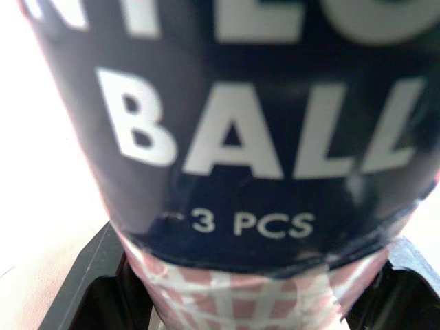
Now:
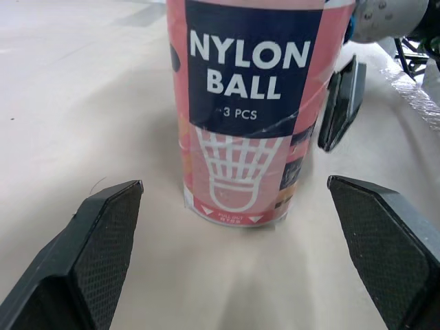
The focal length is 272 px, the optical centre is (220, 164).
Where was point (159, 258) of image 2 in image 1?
out of view
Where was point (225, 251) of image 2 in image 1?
out of view
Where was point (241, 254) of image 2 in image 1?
out of view
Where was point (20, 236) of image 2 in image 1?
out of view
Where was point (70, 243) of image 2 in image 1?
on the gripper
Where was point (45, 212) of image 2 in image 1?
out of view
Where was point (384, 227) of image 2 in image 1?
on the gripper
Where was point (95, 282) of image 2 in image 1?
on the gripper
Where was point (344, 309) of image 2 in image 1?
out of view
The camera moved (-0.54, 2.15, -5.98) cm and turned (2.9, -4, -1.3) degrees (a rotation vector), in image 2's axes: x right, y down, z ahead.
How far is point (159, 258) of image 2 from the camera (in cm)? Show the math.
Match in image 1: out of view, so can't triangulate
Depth by eye ≈ 11.4 cm
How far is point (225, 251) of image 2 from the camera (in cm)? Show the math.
Match in image 1: out of view, so can't triangulate
Depth by eye ≈ 11.9 cm
